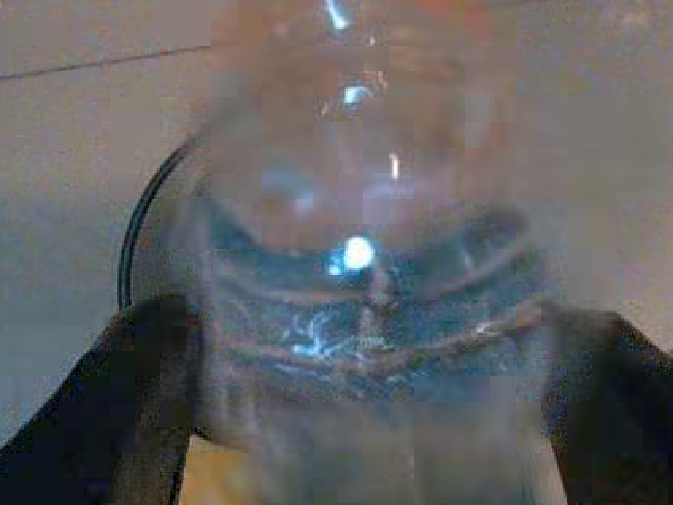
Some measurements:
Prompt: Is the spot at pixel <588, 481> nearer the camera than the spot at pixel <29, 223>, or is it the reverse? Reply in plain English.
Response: The spot at pixel <588, 481> and the spot at pixel <29, 223> differ in depth, and the closer of them is the spot at pixel <588, 481>.

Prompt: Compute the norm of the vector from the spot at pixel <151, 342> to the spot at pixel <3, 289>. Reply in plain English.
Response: distance from the spot at pixel <151, 342> to the spot at pixel <3, 289> is roughly 65.0 centimeters

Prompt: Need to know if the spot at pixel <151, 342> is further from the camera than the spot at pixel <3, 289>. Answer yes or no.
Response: No

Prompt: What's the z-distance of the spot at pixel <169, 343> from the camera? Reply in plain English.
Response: The spot at pixel <169, 343> is at a depth of 8.0 centimeters.

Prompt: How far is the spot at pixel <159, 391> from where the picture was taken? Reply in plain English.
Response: In camera coordinates, the spot at pixel <159, 391> has a depth of 7.3 centimeters.

